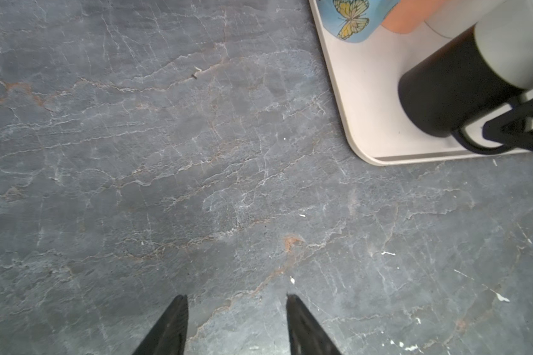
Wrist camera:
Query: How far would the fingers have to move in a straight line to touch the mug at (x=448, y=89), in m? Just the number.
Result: 0.277
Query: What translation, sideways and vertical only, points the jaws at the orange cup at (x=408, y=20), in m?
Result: right 0.221; up 0.141
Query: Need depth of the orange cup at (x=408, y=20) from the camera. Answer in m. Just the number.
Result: 0.268
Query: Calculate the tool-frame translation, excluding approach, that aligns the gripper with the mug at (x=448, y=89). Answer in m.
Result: right 0.211; up 0.072
